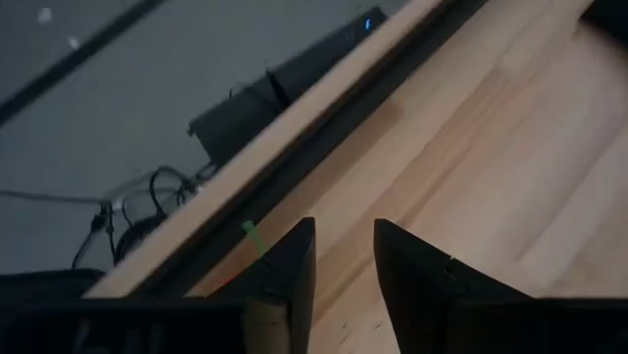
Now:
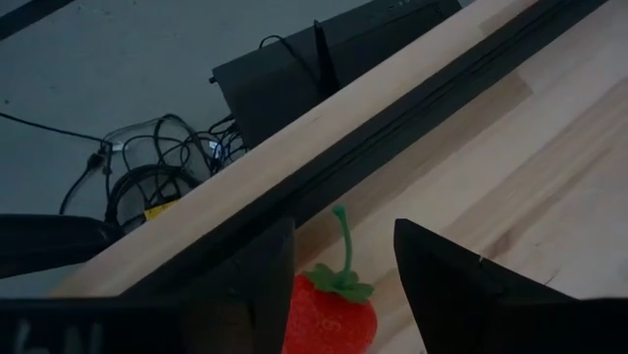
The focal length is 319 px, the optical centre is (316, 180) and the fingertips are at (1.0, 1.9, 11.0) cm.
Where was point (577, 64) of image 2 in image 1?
[435, 87]
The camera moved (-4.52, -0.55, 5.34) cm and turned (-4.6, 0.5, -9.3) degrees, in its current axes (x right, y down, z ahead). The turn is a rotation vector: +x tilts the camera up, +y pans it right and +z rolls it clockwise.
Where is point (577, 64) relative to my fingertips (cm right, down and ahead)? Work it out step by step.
Same point in image 1: (435, 87)
Lens distortion: small
With the camera's turn undone = (435, 87) rotated by (4.6, -0.5, 9.3) degrees = (451, 80)
Disparity in x = 451 - 577 = -126 px
Pixels from centre = 451 - 316 = 135 px
Depth = (focal length * move right - pixels from centre * move ahead) / disparity = (319 * (-4.52) - 135 * 5.34) / (-126) = (-1441.88 - 720.9) / (-126) = -2162.78 / (-126) = 17.2 cm
Right of the camera ≈ 14.3 cm
Down from the camera ≈ -6.3 cm
Offset = (right, down, depth) - fingertips = (14.3, -6.3, 17.2) - (1.0, 1.9, 11.0) = (13.3, -8.2, 6.2) cm
Between the fingers? no
